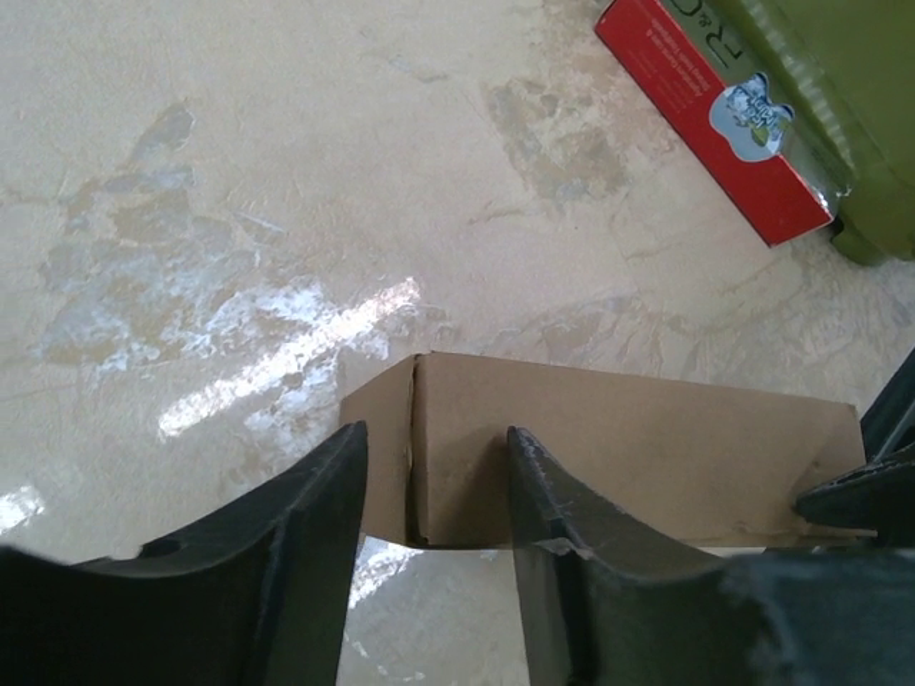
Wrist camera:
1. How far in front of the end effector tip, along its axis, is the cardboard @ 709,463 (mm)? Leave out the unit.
12
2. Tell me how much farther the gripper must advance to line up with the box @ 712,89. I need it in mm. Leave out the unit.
249
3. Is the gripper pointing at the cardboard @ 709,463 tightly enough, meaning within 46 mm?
No.
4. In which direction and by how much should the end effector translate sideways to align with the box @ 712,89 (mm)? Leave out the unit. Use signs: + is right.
+155
